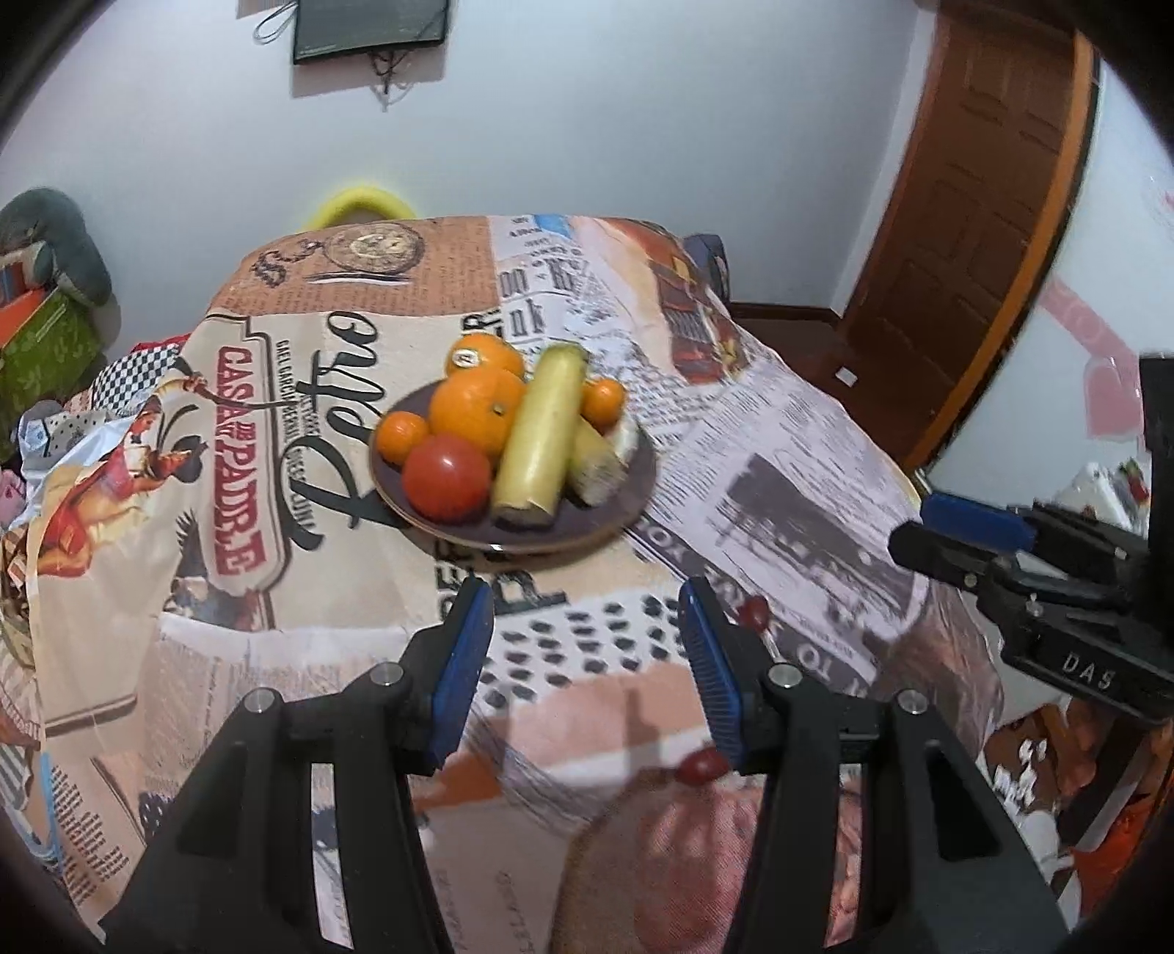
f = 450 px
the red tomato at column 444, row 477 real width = 51 mm
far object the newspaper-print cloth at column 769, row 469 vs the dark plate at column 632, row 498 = the newspaper-print cloth
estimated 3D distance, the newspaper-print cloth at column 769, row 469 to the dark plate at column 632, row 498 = 132 mm
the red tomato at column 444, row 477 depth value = 227 mm
